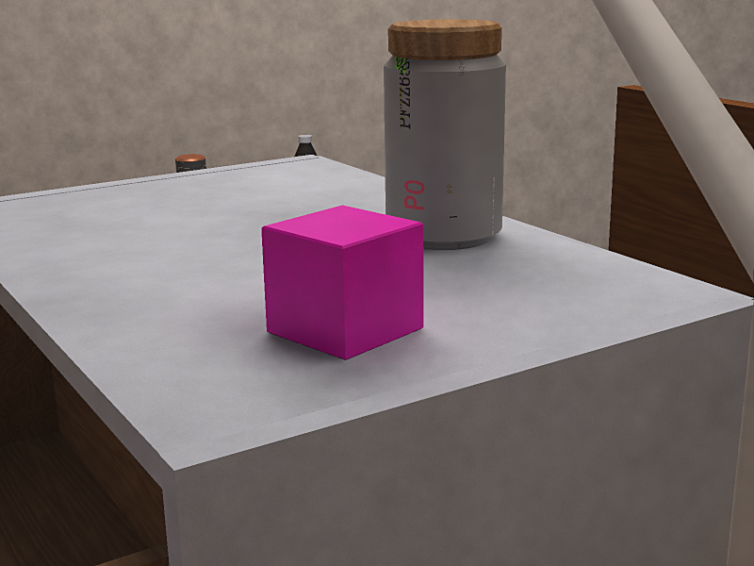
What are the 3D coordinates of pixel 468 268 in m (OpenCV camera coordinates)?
(0.044, -0.007, 0.497)

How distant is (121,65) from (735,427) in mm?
2724

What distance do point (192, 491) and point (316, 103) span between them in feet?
9.272

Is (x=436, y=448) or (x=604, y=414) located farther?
(x=604, y=414)

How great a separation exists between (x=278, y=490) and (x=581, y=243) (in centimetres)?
25.7

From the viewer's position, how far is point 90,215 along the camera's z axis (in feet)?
1.984

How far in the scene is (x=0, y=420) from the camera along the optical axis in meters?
0.660

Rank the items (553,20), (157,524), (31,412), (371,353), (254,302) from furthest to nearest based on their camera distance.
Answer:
(553,20) > (31,412) > (157,524) > (254,302) > (371,353)

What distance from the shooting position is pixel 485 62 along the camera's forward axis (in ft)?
1.644

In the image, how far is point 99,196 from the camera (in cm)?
64.9

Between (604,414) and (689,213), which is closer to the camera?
(604,414)

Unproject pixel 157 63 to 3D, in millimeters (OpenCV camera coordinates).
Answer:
(-623, -623, 2961)

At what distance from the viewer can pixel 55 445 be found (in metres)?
0.663

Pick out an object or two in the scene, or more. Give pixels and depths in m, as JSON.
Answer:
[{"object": "jar", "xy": [446, 129], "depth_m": 0.501}]

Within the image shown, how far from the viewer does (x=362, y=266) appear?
1.267ft

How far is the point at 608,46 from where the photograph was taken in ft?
10.448

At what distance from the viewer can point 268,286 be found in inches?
16.19

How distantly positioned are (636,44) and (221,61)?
9.292 feet
